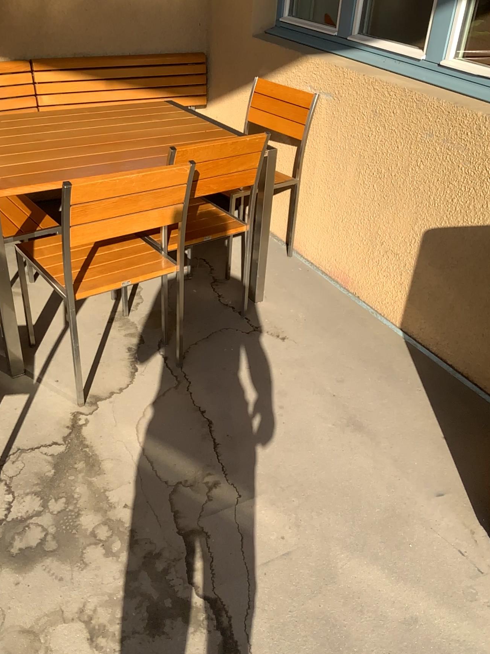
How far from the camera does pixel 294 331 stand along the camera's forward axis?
2734mm

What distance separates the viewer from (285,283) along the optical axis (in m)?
3.10

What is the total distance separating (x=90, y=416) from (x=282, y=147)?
1865mm

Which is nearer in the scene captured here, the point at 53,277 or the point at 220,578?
the point at 220,578

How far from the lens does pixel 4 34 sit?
3.20 m

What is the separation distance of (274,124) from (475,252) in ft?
4.47

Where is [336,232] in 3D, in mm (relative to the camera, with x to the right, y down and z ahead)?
(462, -477, 3060)

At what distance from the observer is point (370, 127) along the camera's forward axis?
2.67 meters

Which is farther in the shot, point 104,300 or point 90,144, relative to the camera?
point 104,300

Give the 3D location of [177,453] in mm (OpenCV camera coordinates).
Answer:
(-227, 428, 2042)

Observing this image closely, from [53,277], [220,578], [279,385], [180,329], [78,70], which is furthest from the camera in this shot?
[78,70]

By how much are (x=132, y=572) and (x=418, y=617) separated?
77 cm

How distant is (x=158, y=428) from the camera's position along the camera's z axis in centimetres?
214

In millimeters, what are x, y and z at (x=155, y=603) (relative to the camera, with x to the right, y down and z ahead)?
(-233, 718, 1569)

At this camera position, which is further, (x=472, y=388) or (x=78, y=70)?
(x=78, y=70)

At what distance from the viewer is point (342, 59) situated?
9.14 feet

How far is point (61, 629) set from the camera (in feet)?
4.90

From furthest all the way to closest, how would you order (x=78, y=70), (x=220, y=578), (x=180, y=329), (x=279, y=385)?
(x=78, y=70) → (x=180, y=329) → (x=279, y=385) → (x=220, y=578)

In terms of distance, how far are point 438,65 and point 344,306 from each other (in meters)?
1.12

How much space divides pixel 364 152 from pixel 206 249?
993 mm

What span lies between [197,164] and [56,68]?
1740 millimetres

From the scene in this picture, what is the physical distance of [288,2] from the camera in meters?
3.24

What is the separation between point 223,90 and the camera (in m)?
3.68
